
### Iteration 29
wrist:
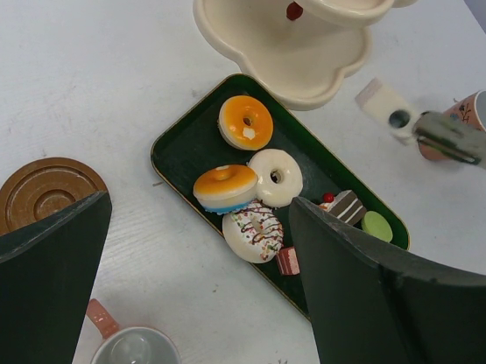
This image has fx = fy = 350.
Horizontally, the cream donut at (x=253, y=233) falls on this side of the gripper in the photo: right
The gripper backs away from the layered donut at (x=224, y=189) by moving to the left.

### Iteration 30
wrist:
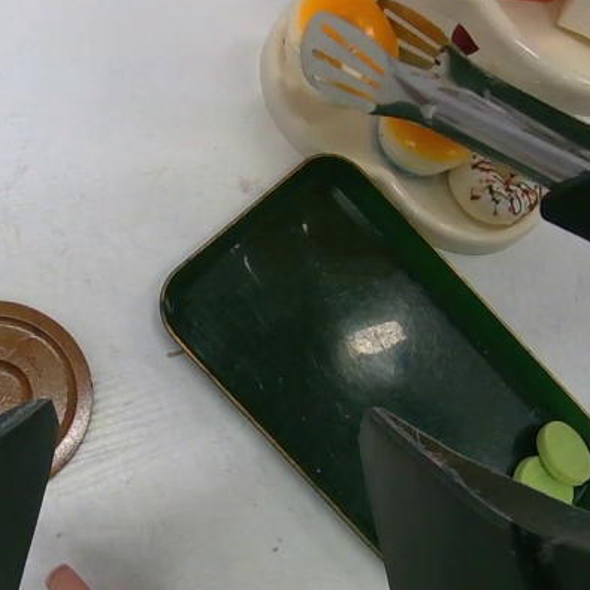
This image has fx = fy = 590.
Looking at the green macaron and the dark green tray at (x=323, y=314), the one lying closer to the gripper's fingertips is the dark green tray.
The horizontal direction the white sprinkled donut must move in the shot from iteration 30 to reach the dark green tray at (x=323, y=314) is left.
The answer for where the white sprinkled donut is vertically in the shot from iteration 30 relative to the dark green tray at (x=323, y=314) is up.
